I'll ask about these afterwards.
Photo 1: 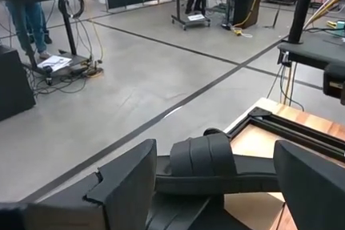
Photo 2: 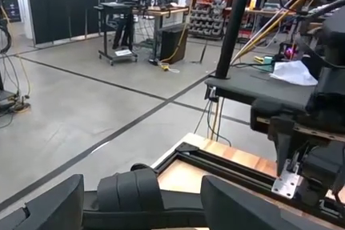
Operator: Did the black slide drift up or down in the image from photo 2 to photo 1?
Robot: Up
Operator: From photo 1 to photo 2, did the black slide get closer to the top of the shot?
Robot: No
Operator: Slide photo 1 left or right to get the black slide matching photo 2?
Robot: Left
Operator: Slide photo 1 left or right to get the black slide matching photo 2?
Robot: Left
